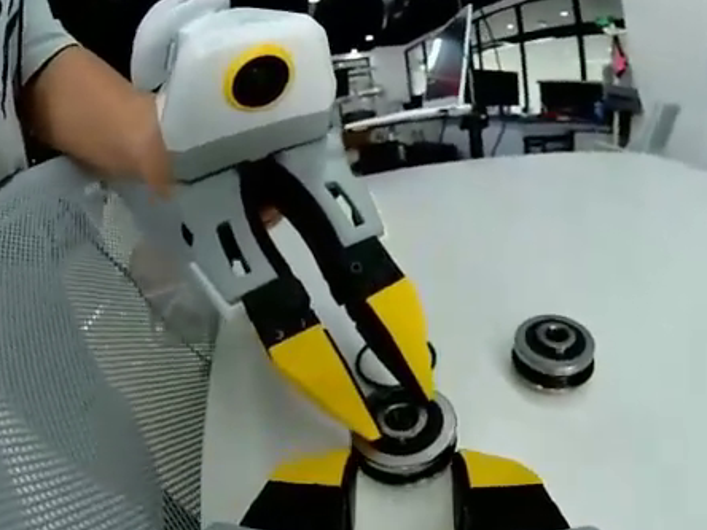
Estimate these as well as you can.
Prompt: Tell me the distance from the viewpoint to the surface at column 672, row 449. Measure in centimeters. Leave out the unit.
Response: 7.7

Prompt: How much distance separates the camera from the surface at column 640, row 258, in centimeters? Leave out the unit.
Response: 21.6

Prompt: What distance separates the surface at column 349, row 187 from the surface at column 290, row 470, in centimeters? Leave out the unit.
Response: 11.7

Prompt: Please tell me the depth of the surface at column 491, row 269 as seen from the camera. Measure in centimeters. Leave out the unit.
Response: 24.2

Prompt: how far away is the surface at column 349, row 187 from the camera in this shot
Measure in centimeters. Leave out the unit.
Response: 15.0

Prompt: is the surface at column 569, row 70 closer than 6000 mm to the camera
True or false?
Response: True.

